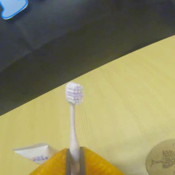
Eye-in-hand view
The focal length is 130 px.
depth from camera for the spot at (31,164) Answer: 263 millimetres.
Which is closer: the spot at (163,75), the spot at (24,174)? Answer: The spot at (24,174).
I'd like the distance from the camera to the spot at (119,15). Answer: 412 millimetres.
Could you estimate how much farther the spot at (1,121) is from the camera than the spot at (33,32)? Answer: 103 millimetres.
